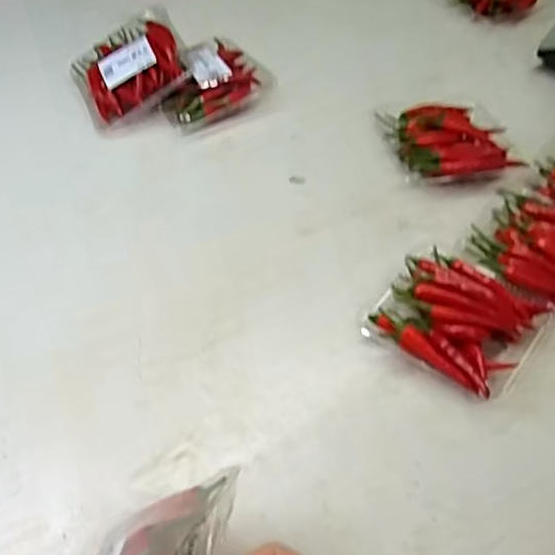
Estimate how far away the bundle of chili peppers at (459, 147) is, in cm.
66.9
